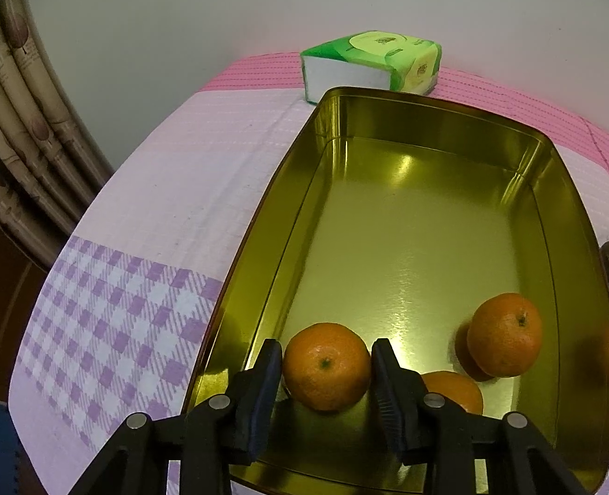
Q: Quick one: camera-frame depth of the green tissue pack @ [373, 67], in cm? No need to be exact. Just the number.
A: 20
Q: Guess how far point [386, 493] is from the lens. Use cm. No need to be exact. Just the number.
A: 9
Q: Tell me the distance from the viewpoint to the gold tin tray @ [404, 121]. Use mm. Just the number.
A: 196
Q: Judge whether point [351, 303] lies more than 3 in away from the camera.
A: Yes
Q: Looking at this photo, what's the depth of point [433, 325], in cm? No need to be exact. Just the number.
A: 13
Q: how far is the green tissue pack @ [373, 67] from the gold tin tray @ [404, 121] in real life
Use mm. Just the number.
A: 55
